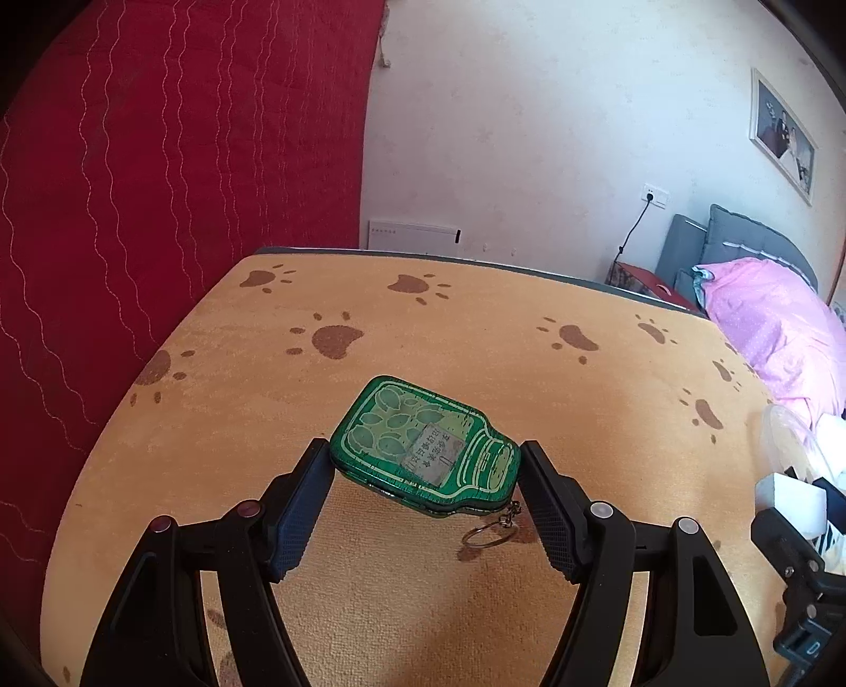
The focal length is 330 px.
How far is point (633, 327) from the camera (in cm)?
33.3
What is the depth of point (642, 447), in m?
0.194
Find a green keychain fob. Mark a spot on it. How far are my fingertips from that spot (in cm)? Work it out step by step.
Where the fingertips would meet: pixel (423, 443), depth: about 13.1 cm
Green keychain fob: pixel (406, 442), depth: about 11.0 cm
Ahead = object depth - fingertip depth = 11.0 - 13.1 = -2.1 cm
Right of the fingertips: about -0.6 cm
Down from the fingertips: about -0.6 cm
Total distance = sqrt(ahead^2 + right^2 + down^2) = sqrt((-2.1)^2 + (-0.6)^2 + (-0.6)^2) = 2.3 cm
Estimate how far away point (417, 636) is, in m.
0.102
